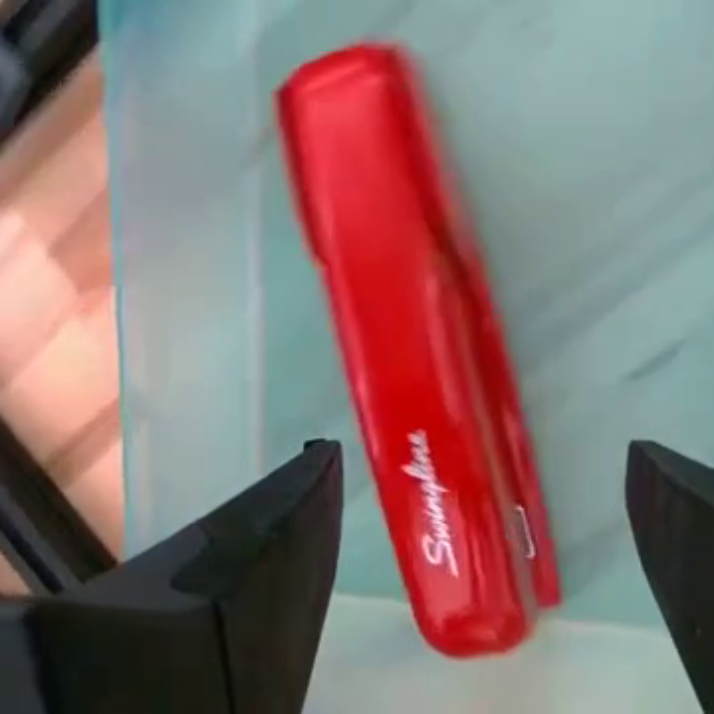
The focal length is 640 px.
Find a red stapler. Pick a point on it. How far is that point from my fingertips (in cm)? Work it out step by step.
Where the fingertips would meet: at (491, 476), depth: about 11.0 cm
Red stapler: at (393, 244), depth: about 16.3 cm
Ahead = object depth - fingertip depth = 16.3 - 11.0 = 5.3 cm
Right of the fingertips: about -2.0 cm
Down from the fingertips: about -4.9 cm
Distance = sqrt(ahead^2 + right^2 + down^2) = sqrt(5.3^2 + (-2.0)^2 + (-4.9)^2) = 7.5 cm
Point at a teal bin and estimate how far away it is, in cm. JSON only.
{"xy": [693, 141], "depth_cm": 19.5}
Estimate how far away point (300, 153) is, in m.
0.169
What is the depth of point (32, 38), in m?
0.204
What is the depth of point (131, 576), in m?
0.064
